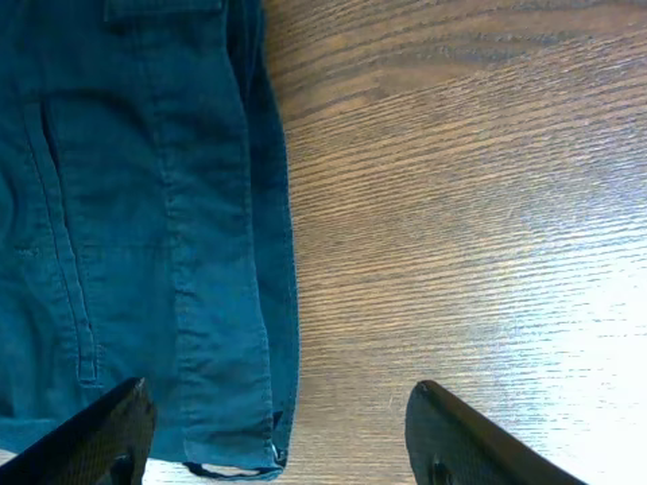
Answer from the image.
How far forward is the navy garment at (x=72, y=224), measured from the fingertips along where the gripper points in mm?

130 mm

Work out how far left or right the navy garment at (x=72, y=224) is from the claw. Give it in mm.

Left 105 mm

